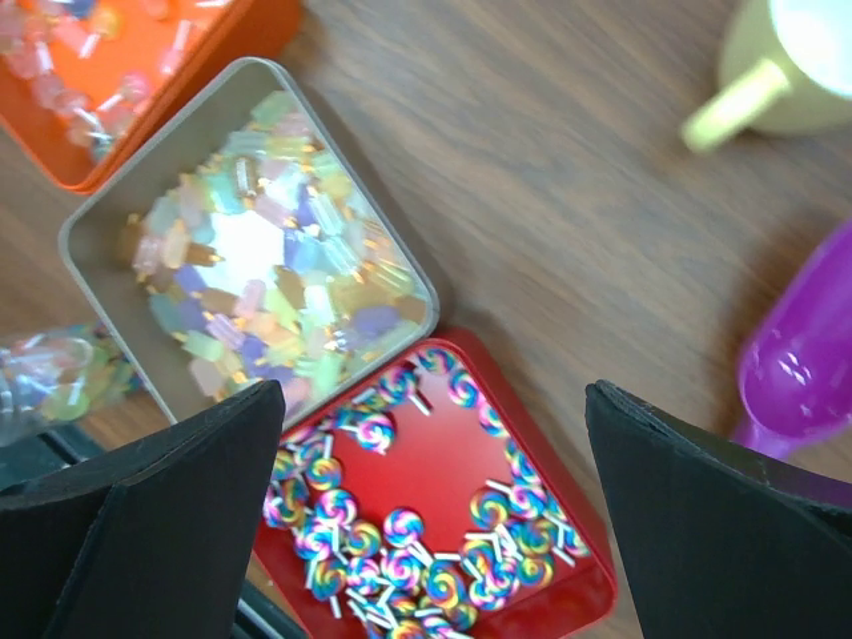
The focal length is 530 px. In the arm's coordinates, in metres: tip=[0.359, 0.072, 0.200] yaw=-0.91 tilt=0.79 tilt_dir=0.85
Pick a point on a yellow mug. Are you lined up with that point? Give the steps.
Yellow mug: at (786, 65)
Where the gripper would land if lowered straight down: (493, 325)
Error right in the image ≈ 0.122 m
Error up in the image ≈ 0.113 m
Image right, in the arm's axes = (cos(yaw), sin(yaw)) = (cos(-0.91), sin(-0.91)) = (0.614, -0.790)
Image up, in the arm's axes = (-sin(yaw), cos(yaw)) = (0.790, 0.614)
Move = error right × image right + error up × image up = 0.122 × (0.614, -0.790) + 0.113 × (0.790, 0.614) = (0.164, -0.027) m
Goal = tip + move = (0.359, 0.072) + (0.164, -0.027) = (0.523, 0.045) m
Distance to move = √(0.164² + (-0.027)²) = 0.166 m
Lined up (within 0.02 m)? 0.166 ≥ 0.02, so no
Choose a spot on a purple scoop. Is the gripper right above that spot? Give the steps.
Purple scoop: at (794, 373)
Where the gripper would land if lowered straight down: (493, 325)
Error right in the image ≈ 0.166 m
Error up in the image ≈ -0.021 m
Image right, in the arm's axes = (cos(yaw), sin(yaw)) = (cos(-0.91), sin(-0.91)) = (0.614, -0.790)
Image up, in the arm's axes = (-sin(yaw), cos(yaw)) = (0.790, 0.614)
Move = error right × image right + error up × image up = 0.166 × (0.614, -0.790) + (-0.021) × (0.790, 0.614) = (0.085, -0.144) m
Goal = tip + move = (0.359, 0.072) + (0.085, -0.144) = (0.444, -0.072) m
Distance to move = √(0.085² + (-0.144)²) = 0.167 m
Lined up (within 0.02 m)? 0.167 ≥ 0.02, so no
